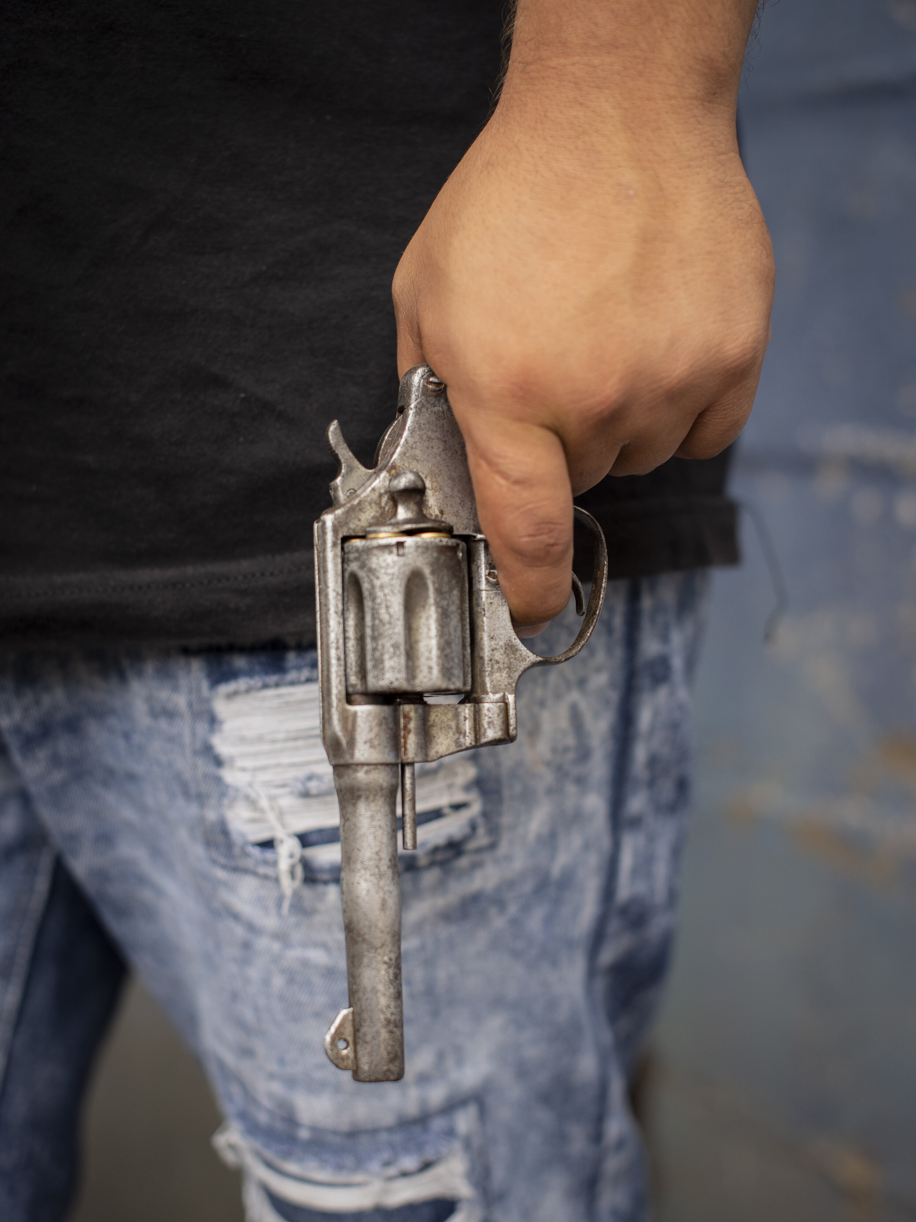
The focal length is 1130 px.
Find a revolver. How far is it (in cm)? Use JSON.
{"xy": [403, 659], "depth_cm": 33.9}
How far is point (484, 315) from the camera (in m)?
0.290
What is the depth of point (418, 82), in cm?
34.1
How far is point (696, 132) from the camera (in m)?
0.295
